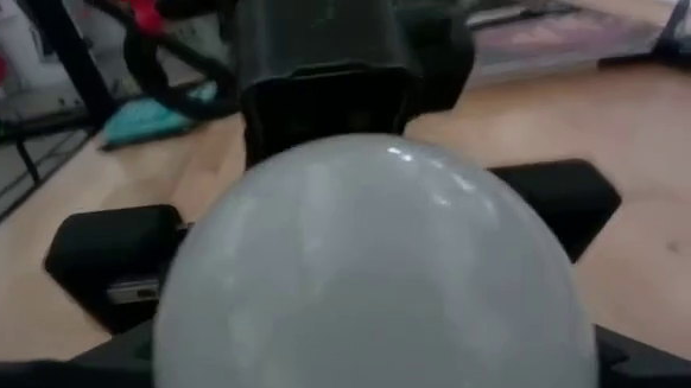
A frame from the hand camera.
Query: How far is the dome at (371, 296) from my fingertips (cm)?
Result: Estimated at 5.4 cm.
